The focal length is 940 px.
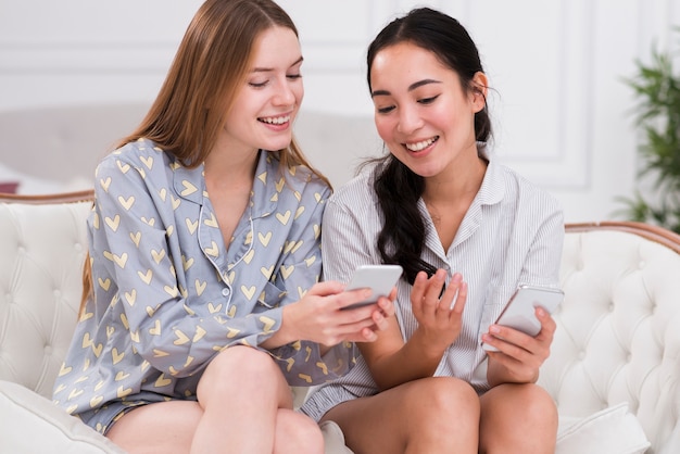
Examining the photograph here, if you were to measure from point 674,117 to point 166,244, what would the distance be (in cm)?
290

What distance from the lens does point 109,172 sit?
1861mm

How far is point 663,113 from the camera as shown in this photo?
420 cm

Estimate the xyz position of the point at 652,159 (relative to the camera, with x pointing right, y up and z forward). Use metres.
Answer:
(1.43, 0.31, 4.29)

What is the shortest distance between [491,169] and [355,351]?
0.51 meters

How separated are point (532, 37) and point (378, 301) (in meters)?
2.88

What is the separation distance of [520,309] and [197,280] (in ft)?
2.18

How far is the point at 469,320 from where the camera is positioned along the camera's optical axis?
6.61 ft

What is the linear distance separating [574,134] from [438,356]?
2676 mm

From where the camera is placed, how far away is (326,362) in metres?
1.92

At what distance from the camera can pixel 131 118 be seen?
14.0 feet

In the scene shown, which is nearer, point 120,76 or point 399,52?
point 399,52

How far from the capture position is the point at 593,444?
194cm

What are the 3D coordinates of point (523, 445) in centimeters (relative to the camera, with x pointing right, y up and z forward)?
(35, -42, 179)

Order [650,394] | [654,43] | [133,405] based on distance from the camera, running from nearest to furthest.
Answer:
[133,405] < [650,394] < [654,43]

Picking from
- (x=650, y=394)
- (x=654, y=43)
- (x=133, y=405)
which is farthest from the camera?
(x=654, y=43)

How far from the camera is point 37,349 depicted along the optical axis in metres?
2.35

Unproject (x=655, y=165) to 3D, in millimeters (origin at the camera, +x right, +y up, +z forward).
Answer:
(1389, 270, 4121)

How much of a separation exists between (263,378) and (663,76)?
2.99 meters

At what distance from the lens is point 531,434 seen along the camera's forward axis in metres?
1.78

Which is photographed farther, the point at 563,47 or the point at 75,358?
the point at 563,47

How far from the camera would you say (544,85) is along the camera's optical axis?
14.0 feet

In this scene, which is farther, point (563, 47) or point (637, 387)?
point (563, 47)
